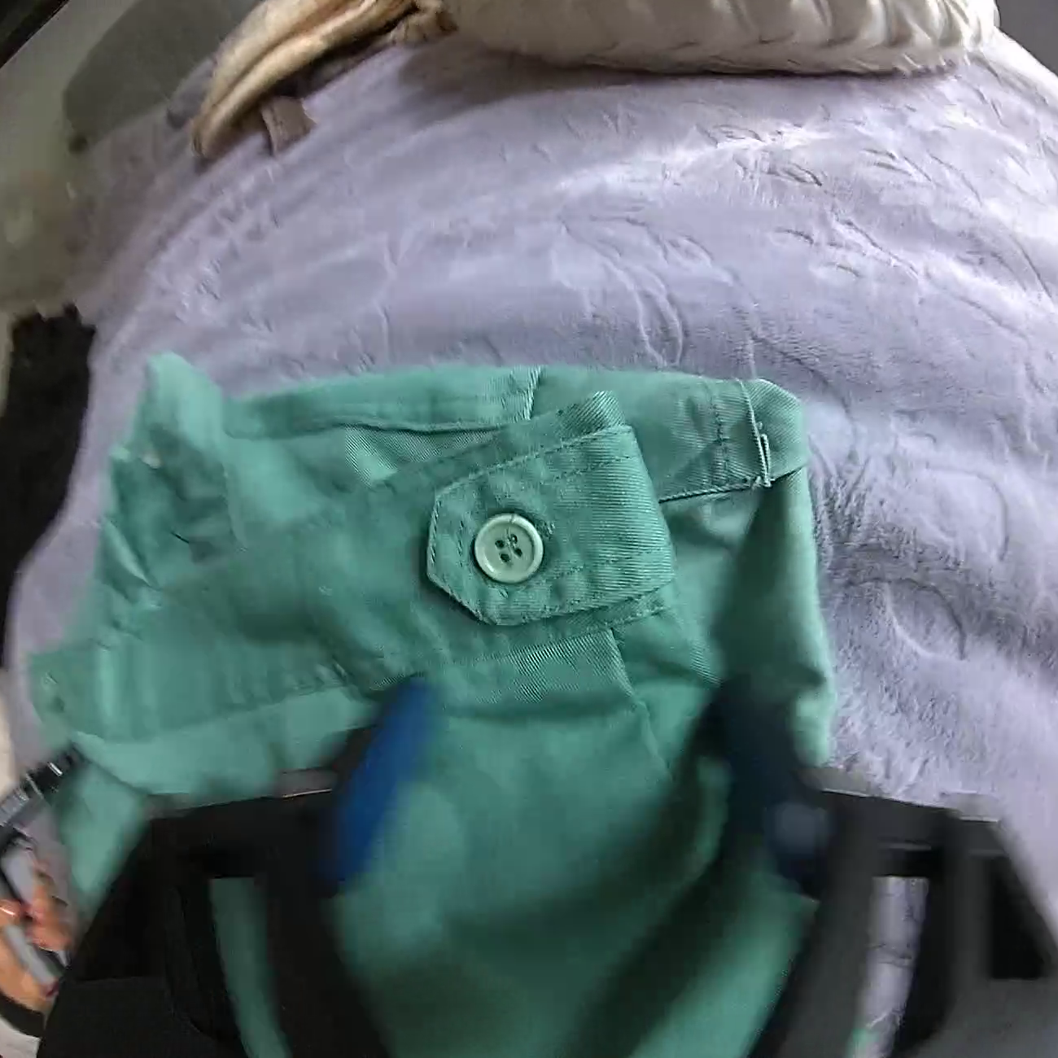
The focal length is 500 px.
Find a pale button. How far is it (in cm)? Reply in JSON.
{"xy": [509, 545], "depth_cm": 10.6}
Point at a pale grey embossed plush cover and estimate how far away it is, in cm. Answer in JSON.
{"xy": [993, 472], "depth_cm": 9.0}
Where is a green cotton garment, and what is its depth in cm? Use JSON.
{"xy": [572, 791], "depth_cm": 10.4}
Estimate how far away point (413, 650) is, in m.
0.108
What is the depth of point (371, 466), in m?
0.131
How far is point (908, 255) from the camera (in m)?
0.106
